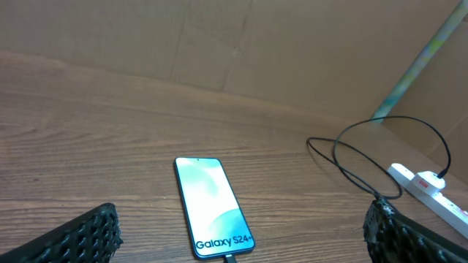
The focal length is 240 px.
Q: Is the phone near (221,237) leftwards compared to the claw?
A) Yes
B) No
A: A
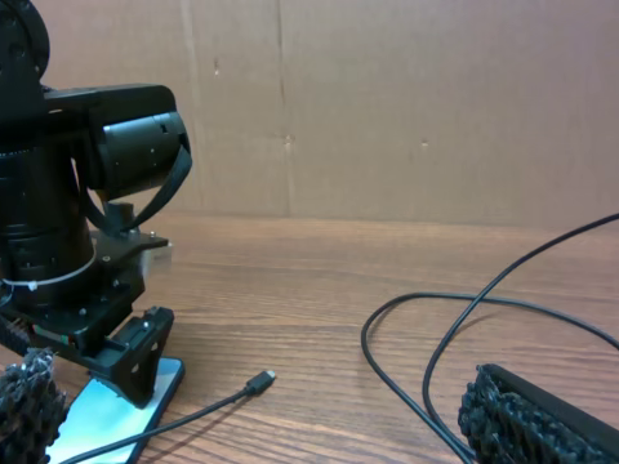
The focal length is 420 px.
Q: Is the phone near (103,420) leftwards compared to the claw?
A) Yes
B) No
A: A
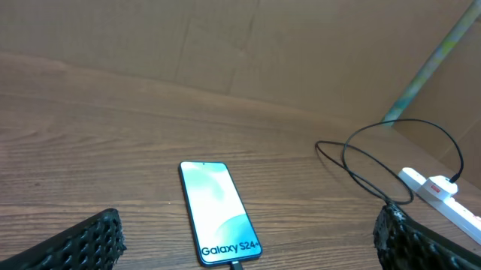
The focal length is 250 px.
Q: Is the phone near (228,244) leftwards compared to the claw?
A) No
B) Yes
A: B
